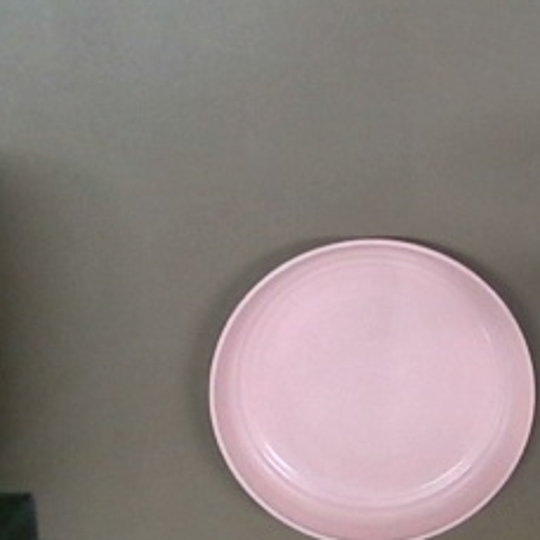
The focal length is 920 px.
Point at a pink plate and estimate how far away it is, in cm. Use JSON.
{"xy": [371, 366], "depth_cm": 58.0}
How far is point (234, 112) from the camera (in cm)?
55.3
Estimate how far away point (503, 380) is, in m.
0.58
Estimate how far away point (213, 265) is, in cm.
57.0
